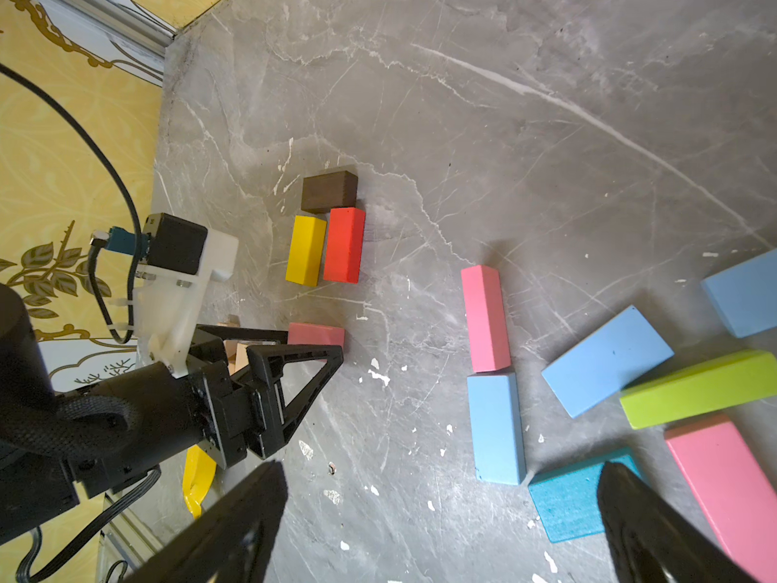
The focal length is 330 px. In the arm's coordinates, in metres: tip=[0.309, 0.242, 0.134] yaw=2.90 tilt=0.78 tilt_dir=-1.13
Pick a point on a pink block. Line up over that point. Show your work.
Pink block: at (485, 318)
Spot straight below the gripper: (545, 403)
Gap right in the image ≈ -0.026 m
Gap up in the image ≈ 0.048 m
Image right, in the arm's axes = (cos(yaw), sin(yaw)) = (cos(2.90), sin(2.90)) = (-0.971, 0.239)
Image up, in the arm's axes = (-sin(yaw), cos(yaw)) = (-0.239, -0.971)
Move = gap right × image right + gap up × image up = -0.026 × (-0.971, 0.239) + 0.048 × (-0.239, -0.971) = (0.014, -0.053) m
New position = tip + move = (0.309, 0.242) + (0.014, -0.053) = (0.323, 0.189) m
Distance to move = √(0.014² + (-0.053)²) = 0.055 m
Lined up to begin with (within 0.02 m)? 0.055 ≥ 0.02, so no
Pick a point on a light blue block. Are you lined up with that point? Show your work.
Light blue block: at (497, 428)
Spot straight below the gripper: (545, 403)
Gap right in the image ≈ -0.025 m
Gap up in the image ≈ -0.014 m
Image right, in the arm's axes = (cos(yaw), sin(yaw)) = (cos(2.90), sin(2.90)) = (-0.971, 0.239)
Image up, in the arm's axes = (-sin(yaw), cos(yaw)) = (-0.239, -0.971)
Move = gap right × image right + gap up × image up = -0.025 × (-0.971, 0.239) + (-0.014) × (-0.239, -0.971) = (0.028, 0.008) m
New position = tip + move = (0.309, 0.242) + (0.028, 0.008) = (0.337, 0.250) m
Distance to move = √(0.028² + 0.008²) = 0.029 m
Lined up (within 0.02 m)? 0.029 ≥ 0.02, so no
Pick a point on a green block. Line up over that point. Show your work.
Green block: at (705, 388)
Spot straight below the gripper: (545, 403)
Gap right in the image ≈ 0.075 m
Gap up in the image ≈ 0.017 m
Image right, in the arm's axes = (cos(yaw), sin(yaw)) = (cos(2.90), sin(2.90)) = (-0.971, 0.239)
Image up, in the arm's axes = (-sin(yaw), cos(yaw)) = (-0.239, -0.971)
Move = gap right × image right + gap up × image up = 0.075 × (-0.971, 0.239) + 0.017 × (-0.239, -0.971) = (-0.077, 0.001) m
New position = tip + move = (0.309, 0.242) + (-0.077, 0.001) = (0.232, 0.243) m
Distance to move = √((-0.077)² + 0.001²) = 0.077 m
Lined up to begin with (within 0.02 m)? 0.077 ≥ 0.02, so no
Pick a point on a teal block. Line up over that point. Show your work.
Teal block: at (569, 498)
Spot straight below the gripper: (545, 403)
Gap right in the image ≈ 0.015 m
Gap up in the image ≈ -0.043 m
Image right, in the arm's axes = (cos(yaw), sin(yaw)) = (cos(2.90), sin(2.90)) = (-0.971, 0.239)
Image up, in the arm's axes = (-sin(yaw), cos(yaw)) = (-0.239, -0.971)
Move = gap right × image right + gap up × image up = 0.015 × (-0.971, 0.239) + (-0.043) × (-0.239, -0.971) = (-0.004, 0.045) m
New position = tip + move = (0.309, 0.242) + (-0.004, 0.045) = (0.305, 0.287) m
Distance to move = √((-0.004)² + 0.045²) = 0.045 m
Lined up to begin with (within 0.02 m)? 0.045 ≥ 0.02, so no
